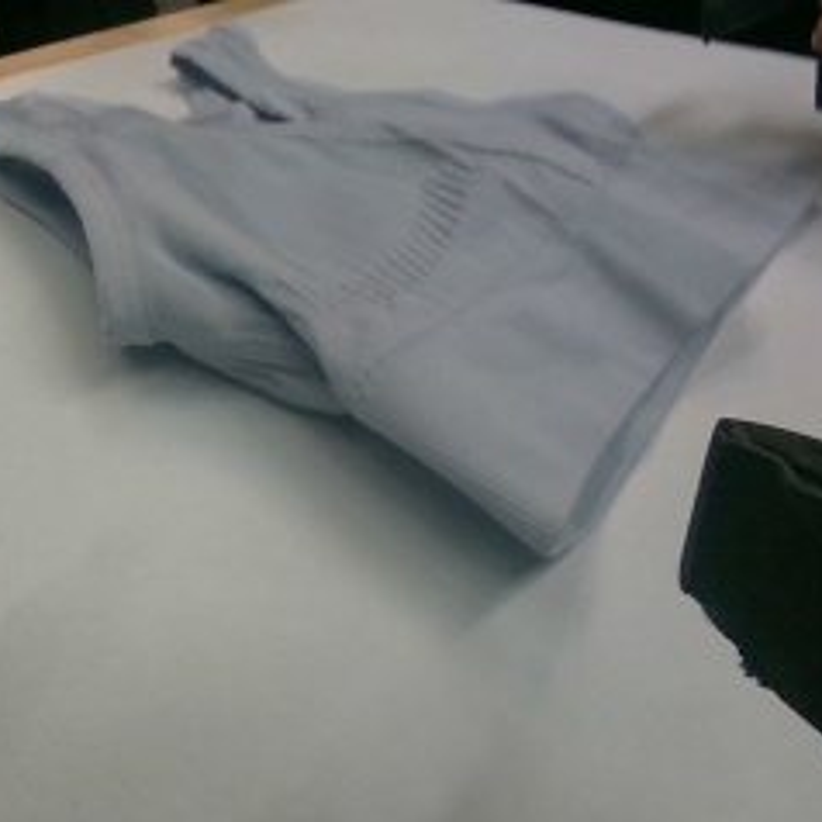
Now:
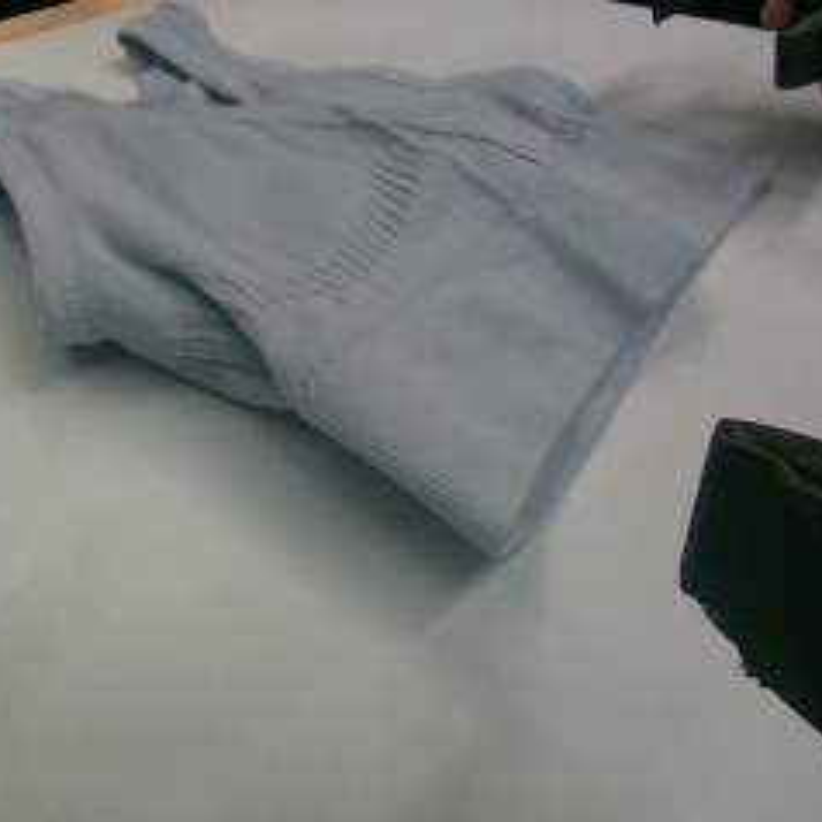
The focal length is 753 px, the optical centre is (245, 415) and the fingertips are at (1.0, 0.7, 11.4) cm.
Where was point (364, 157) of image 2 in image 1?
[414, 173]
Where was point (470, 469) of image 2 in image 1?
[522, 472]
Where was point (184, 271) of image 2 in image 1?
[242, 275]
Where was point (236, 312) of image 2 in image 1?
[293, 316]
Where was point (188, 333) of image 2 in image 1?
[244, 336]
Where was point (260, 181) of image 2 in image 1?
[314, 194]
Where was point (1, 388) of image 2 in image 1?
[59, 386]
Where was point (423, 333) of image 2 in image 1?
[473, 341]
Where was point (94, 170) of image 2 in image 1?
[154, 181]
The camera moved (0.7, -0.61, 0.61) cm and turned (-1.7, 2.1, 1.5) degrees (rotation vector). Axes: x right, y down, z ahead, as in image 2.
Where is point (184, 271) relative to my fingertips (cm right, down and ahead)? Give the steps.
In image 1: (242, 275)
Lens distortion: small
Without the rotation = (242, 275) rotated by (1.7, -2.1, -1.5) degrees = (210, 252)
Parallax in x = 210 - 184 = 26 px
Pixels from centre = 210 - 245 = -35 px
Depth = (focal length * move right - pixels from centre * move ahead) / parallax = (753 * 0.7 - (-35) * 0.61) / 26 = (527.1 - (-21.35)) / 26 = 548.45 / 26 = 21.1 cm
Right of the camera = (x - centre x) * depth / focal length = (184 - 245) * 21.1 / 753 = -1.7 cm
Down from the camera = (y - centre y) * depth / focal length = (271 - 415) * 21.1 / 753 = -4.0 cm
From the fingertips = (right, down, depth) - fingertips = (-1.7, -4.0, 21.1) - (1.0, 0.7, 11.4) = (-2.7, -4.7, 9.7) cm
If I closed now, would that point be between the fingertips? no
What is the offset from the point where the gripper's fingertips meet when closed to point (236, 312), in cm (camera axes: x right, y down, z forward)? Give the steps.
In image 1: (293, 316)
Lens distortion: small
Without the rotation = (293, 316) rotated by (1.7, -2.1, -1.5) degrees = (263, 292)
Parallax in x = 263 - 236 = 27 px
Pixels from centre = 263 - 245 = 18 px
Depth = (focal length * move right - pixels from centre * move ahead) / parallax = (753 * 0.7 - 18 * 0.61) / 27 = (527.1 - 10.98) / 27 = 516.12 / 27 = 19.1 cm
Right of the camera = (x - centre x) * depth / focal length = (236 - 245) * 19.1 / 753 = -0.2 cm
Down from the camera = (y - centre y) * depth / focal length = (312 - 415) * 19.1 / 753 = -2.6 cm
From the fingertips = (right, down, depth) - fingertips = (-0.2, -2.6, 19.1) - (1.0, 0.7, 11.4) = (-1.2, -3.3, 7.7) cm
If I closed now, would that point be between the fingertips? no
